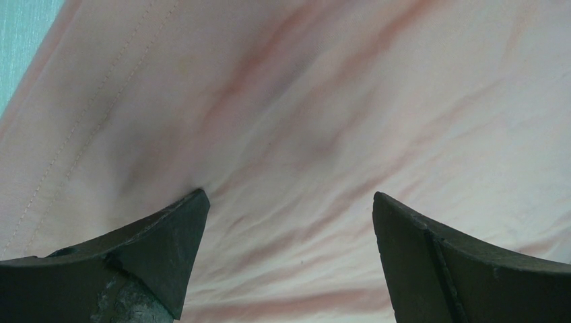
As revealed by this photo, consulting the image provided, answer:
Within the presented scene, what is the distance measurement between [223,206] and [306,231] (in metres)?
0.059

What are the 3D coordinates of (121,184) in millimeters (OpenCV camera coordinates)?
(-78, 9, 133)

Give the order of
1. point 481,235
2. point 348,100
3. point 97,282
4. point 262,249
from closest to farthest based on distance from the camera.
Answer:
point 97,282 → point 348,100 → point 262,249 → point 481,235

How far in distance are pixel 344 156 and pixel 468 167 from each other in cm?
11.7

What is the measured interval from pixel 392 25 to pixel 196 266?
6.69 inches

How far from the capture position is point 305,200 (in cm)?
17.6

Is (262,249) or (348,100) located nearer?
(348,100)

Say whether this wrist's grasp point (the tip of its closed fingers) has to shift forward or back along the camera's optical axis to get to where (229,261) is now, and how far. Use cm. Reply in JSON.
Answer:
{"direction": "forward", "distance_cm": 2.6}

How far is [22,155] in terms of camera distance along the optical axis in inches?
4.48

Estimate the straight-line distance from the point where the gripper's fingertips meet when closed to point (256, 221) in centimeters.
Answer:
3.2

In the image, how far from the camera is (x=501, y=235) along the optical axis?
0.292 m

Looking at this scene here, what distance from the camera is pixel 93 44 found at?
10.7 cm

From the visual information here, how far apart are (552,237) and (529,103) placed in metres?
0.224

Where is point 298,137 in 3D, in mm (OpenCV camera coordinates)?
(4, -14, 156)

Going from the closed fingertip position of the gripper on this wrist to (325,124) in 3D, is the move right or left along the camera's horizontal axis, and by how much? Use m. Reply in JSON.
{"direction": "right", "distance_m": 0.020}

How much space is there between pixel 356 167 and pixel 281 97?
0.069 meters

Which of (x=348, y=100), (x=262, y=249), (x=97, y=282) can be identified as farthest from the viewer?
(x=262, y=249)

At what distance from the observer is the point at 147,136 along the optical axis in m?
0.128

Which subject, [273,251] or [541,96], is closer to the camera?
[273,251]

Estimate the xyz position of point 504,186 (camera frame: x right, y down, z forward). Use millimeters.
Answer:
(189, 19, 255)

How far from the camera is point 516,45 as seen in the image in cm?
18.7

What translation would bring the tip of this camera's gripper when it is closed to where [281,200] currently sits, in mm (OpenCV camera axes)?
(-4, 4, 20)

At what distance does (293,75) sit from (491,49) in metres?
0.135

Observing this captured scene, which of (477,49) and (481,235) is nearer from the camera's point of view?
(477,49)

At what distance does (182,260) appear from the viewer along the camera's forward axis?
11.5 cm

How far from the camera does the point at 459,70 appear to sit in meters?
0.178

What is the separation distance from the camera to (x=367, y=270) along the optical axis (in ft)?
0.760
